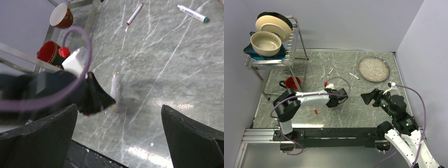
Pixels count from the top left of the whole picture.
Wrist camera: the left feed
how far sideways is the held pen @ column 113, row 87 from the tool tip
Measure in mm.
Left 30 mm
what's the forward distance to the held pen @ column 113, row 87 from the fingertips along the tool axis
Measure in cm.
Roughly 23.1 cm
